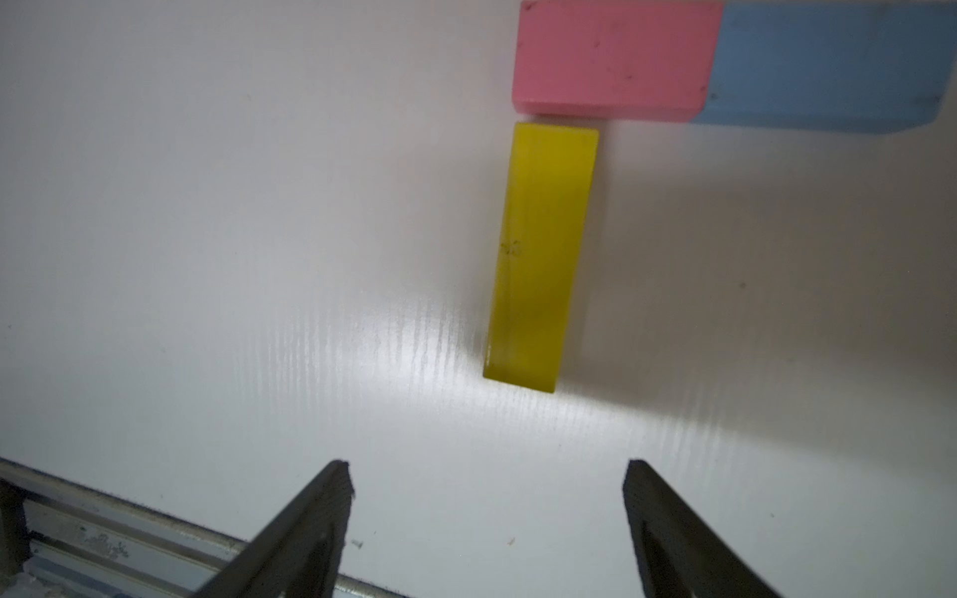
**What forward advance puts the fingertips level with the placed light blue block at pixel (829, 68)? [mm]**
55 mm from the fingertips.

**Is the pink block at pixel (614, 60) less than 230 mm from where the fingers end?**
yep

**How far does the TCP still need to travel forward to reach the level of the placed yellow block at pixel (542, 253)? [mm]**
Around 53 mm to go.

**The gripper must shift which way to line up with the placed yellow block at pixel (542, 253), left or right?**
Right!

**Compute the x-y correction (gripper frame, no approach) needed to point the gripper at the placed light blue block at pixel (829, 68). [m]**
It's 0.10 m to the right and 0.10 m up.

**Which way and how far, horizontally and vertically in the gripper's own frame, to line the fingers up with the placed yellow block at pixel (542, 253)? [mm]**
Aligning the claw with the placed yellow block at pixel (542, 253) in the end effector's frame takes 21 mm to the right and 46 mm up.

